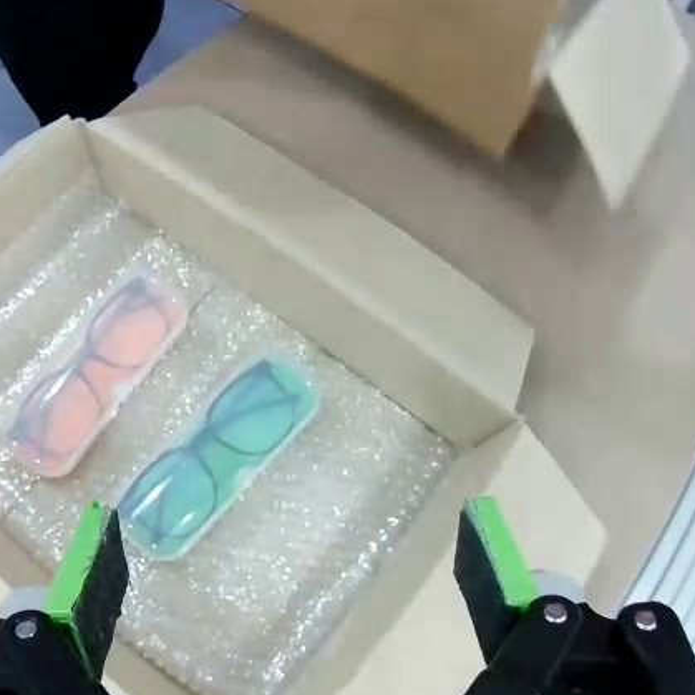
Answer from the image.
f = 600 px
At full length, the pale pink case at x=98, y=372 measures close to 0.17 meters.
Measured across, the mint green case at x=216, y=453 comes to 0.05 meters.
The distance from the camera to the mint green case at x=216, y=453 comes out to 0.38 meters.
Physically, the mint green case at x=216, y=453 is about 0.16 meters in length.
The distance from the camera to the pale pink case at x=98, y=372 is 0.43 meters.
